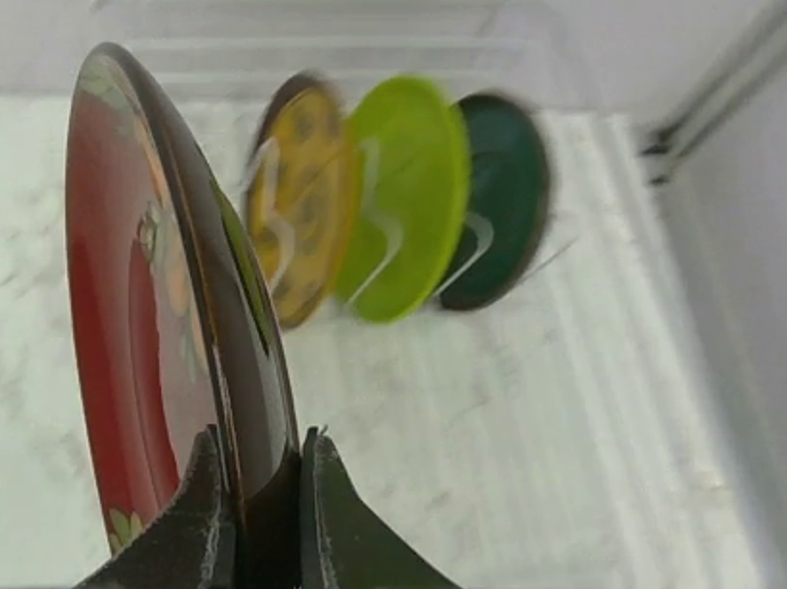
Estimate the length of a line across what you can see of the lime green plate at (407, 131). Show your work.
Actual size ~ 14.1 cm
Edge pixels: (397, 319), (414, 76)
Apparent size = sqrt((414 - 397)**2 + (319 - 76)**2) = 244 px
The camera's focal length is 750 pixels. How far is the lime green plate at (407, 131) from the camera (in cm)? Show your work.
Distance = focal length * actual size / apparent size = 750 * 14.1 / 244 = 43.3 cm
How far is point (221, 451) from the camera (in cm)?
12.0
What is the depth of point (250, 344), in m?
0.121
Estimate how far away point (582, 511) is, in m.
0.483
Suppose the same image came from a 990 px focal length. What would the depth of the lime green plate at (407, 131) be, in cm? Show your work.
Distance = focal length * actual size / apparent size = 990 * 14.1 / 244 = 57.2 cm
